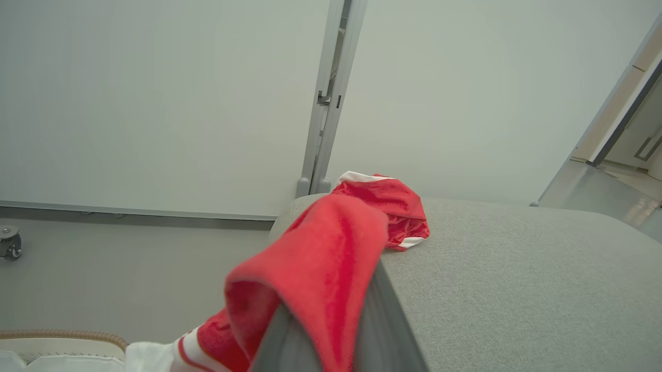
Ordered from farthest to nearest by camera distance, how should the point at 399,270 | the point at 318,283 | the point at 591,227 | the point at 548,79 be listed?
the point at 548,79, the point at 591,227, the point at 399,270, the point at 318,283

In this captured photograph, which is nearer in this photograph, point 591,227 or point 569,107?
point 591,227

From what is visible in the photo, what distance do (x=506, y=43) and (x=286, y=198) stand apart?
0.805 m

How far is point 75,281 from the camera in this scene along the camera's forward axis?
1.989ft

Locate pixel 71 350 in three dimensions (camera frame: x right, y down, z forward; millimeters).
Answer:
(-429, 274, 391)

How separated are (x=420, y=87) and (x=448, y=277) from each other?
0.566 meters

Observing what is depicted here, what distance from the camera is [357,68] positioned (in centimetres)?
68.1

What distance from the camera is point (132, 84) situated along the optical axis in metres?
0.596

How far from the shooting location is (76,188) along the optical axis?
0.689 meters

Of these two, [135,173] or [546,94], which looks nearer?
[135,173]

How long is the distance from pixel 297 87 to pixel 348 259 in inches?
26.32

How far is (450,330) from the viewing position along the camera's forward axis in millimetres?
294

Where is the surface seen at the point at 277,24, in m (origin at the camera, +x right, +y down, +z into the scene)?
(-0.125, -0.384, 0.595)

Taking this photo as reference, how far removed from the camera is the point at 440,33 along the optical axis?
669mm

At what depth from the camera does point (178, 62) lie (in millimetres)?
594

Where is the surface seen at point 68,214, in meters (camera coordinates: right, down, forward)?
(-0.845, 0.093, 0.780)

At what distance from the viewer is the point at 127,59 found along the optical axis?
56.9 centimetres

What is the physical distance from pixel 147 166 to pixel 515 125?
1177mm

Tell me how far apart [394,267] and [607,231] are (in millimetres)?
662

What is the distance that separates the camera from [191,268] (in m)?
0.713

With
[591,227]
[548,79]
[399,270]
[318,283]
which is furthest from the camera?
[548,79]

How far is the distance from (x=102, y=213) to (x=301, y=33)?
2.792 feet

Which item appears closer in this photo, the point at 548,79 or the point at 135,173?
the point at 135,173
